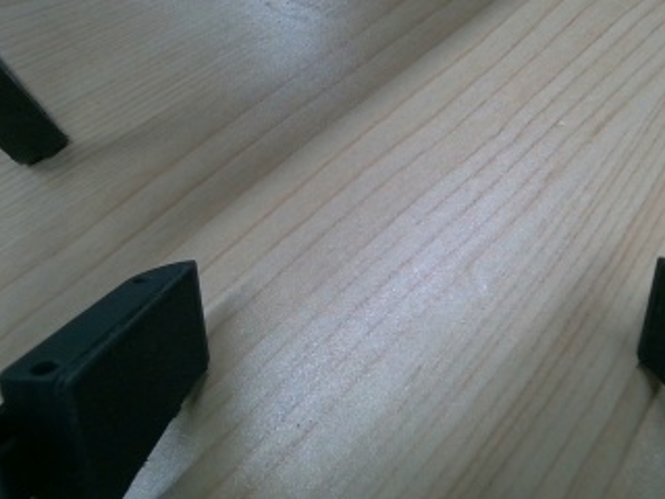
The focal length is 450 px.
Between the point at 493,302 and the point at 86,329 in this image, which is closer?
the point at 86,329

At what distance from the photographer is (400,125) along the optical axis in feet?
0.54

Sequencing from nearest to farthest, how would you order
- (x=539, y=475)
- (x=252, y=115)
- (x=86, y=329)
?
1. (x=86, y=329)
2. (x=539, y=475)
3. (x=252, y=115)

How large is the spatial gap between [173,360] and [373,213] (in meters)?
0.08

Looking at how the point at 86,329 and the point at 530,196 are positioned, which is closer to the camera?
the point at 86,329

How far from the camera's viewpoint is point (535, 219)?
0.14 metres

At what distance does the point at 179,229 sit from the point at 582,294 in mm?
131

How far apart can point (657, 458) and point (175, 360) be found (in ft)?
0.38

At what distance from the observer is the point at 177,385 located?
0.292 ft

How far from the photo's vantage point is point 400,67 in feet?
0.59

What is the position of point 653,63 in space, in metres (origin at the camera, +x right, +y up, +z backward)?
(0.130, 0.076, -0.171)

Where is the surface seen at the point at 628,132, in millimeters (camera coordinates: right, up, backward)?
(109, 43, -156)

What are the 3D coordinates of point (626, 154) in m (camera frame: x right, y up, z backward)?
(0.105, 0.034, -0.152)

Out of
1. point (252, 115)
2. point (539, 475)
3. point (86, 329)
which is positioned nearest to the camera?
point (86, 329)

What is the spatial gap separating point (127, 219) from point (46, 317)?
0.04 m

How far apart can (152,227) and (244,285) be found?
0.04m

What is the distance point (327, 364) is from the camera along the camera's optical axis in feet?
0.42

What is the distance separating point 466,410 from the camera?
119 mm

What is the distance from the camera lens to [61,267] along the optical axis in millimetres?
154

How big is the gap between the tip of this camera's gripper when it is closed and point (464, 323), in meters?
0.03

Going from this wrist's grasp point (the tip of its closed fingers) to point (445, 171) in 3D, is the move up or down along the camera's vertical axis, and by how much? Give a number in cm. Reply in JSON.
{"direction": "up", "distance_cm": 3.5}

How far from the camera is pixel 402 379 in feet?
0.41

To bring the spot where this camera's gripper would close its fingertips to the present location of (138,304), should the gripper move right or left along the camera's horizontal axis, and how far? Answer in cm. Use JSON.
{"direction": "left", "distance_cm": 5.2}

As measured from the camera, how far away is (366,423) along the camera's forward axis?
121 mm

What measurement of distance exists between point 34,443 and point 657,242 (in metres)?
0.16

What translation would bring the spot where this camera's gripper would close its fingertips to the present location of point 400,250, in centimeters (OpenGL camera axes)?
(0.2, 0.7, -3.1)

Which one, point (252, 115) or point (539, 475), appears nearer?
point (539, 475)
